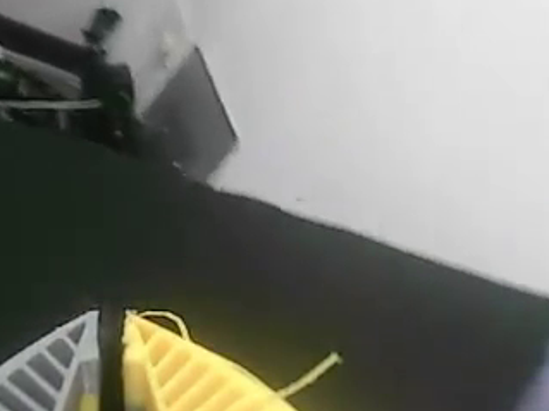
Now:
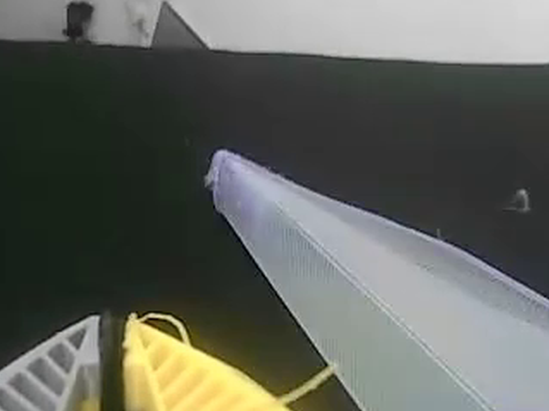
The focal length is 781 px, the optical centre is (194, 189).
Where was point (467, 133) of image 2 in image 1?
[500, 401]
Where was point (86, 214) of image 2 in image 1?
out of view
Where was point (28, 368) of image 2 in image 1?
on the gripper
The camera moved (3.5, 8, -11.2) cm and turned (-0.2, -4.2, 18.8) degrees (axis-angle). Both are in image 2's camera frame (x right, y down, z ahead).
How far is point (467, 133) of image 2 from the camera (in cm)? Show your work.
Same point in image 1: (500, 401)
Lens distortion: small
Corrected for the turn = (500, 401) rotated by (0.2, 4.2, -18.8) degrees = (621, 282)
Disparity in x = 621 - 467 = 154 px
Pixels from centre = 621 - 194 = 427 px
Depth = (focal length * move right - pixels from centre * move ahead) / disparity = (781 * 3.5 - 427 * (-11.2)) / 154 = (2733.5 - (-4782.4)) / 154 = 7515.9 / 154 = 48.8 cm
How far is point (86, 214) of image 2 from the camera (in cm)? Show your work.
Same point in image 1: out of view, so can't triangulate
Depth by eye ≈ 33.7 cm
